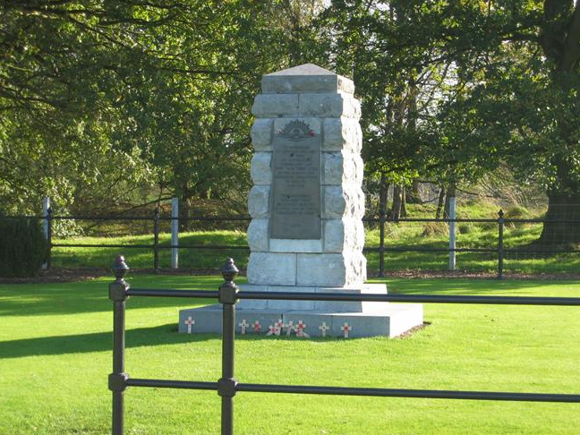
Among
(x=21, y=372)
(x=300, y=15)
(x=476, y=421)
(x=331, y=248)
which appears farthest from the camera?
(x=300, y=15)

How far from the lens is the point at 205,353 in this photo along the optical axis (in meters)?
10.2

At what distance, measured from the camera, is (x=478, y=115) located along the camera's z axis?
904 inches

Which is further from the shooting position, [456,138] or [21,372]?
[456,138]

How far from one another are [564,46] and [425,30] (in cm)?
385

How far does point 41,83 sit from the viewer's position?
74.4ft

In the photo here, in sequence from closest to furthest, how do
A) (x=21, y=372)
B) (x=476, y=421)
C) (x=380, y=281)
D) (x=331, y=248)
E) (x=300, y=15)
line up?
(x=476, y=421) < (x=21, y=372) < (x=331, y=248) < (x=380, y=281) < (x=300, y=15)

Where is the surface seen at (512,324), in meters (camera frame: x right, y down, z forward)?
(2.94, 1.41, 12.89)

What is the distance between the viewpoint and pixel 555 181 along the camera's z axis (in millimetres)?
23360

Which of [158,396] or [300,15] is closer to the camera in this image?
[158,396]

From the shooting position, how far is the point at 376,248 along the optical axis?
22.1m

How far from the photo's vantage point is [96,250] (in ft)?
86.0

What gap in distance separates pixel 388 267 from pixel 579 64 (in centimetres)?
791

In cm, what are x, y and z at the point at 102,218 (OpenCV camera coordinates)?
(-443, 3, 2305)

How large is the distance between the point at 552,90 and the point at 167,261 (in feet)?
33.7

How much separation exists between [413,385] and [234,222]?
22.1 meters

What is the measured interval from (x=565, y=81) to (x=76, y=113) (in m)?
11.6

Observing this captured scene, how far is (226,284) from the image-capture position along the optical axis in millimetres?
4811

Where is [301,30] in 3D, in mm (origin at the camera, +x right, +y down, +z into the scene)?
(283, -4726, 24728)

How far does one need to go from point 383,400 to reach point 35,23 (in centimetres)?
1498

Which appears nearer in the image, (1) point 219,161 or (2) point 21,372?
(2) point 21,372

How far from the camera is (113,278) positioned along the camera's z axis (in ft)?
73.4

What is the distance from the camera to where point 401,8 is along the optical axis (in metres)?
24.5
